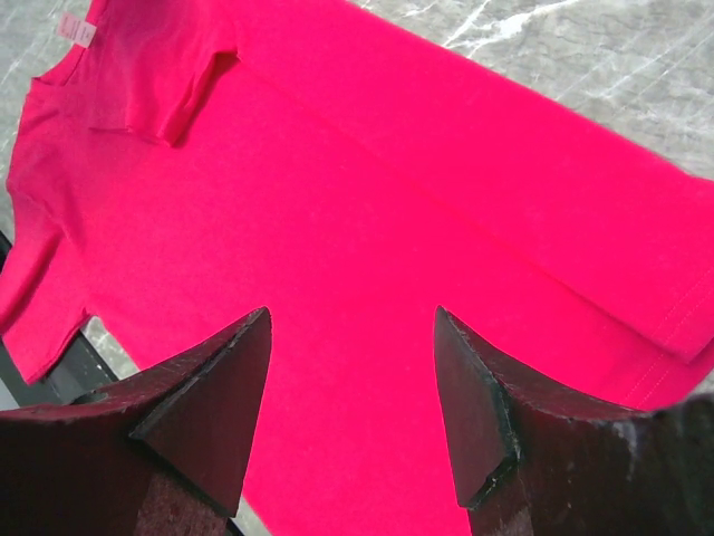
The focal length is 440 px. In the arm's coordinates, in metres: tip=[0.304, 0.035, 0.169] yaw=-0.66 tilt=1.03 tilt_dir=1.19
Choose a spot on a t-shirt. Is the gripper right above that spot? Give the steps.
T-shirt: at (293, 156)
Spot straight below the gripper: (456, 314)
Error right in the picture ~ -0.130 m
Error up in the picture ~ 0.125 m
Picture right, in the arm's axes = (cos(yaw), sin(yaw)) = (cos(-0.66), sin(-0.66)) = (0.790, -0.613)
Picture up, in the arm's axes = (-sin(yaw), cos(yaw)) = (0.613, 0.790)
Move = error right * picture right + error up * picture up = -0.130 * (0.790, -0.613) + 0.125 * (0.613, 0.790) = (-0.026, 0.178) m
Goal = tip + move = (0.304, 0.035) + (-0.026, 0.178) = (0.278, 0.213) m
Distance to move = sqrt((-0.026)**2 + 0.178**2) = 0.180 m
Lined up (within 0.02 m)? 0.180 >= 0.02, so no
